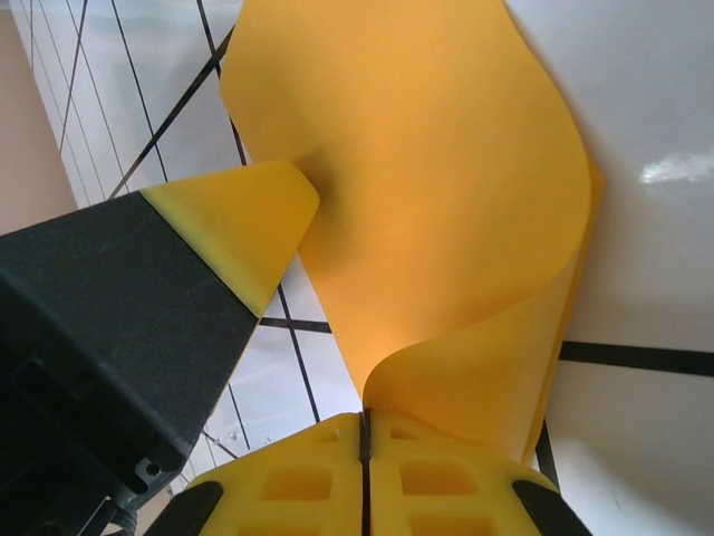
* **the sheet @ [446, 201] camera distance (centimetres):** 9
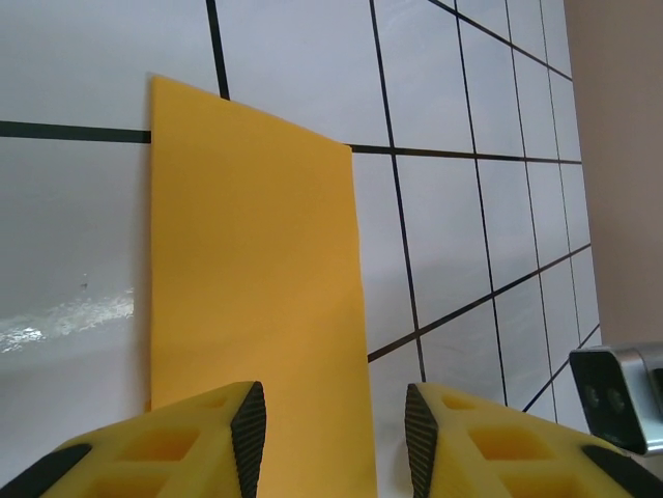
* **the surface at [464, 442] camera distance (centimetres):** 6
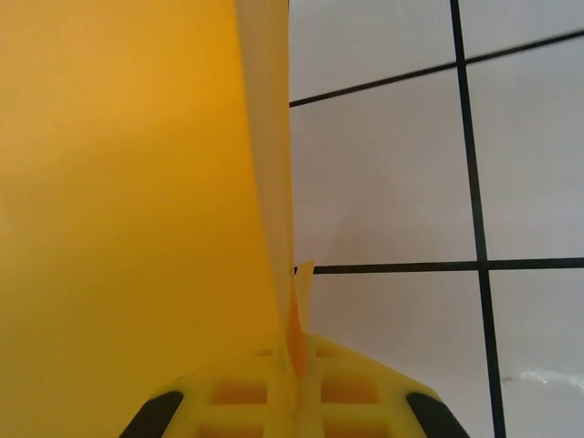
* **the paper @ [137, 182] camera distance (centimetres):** 11
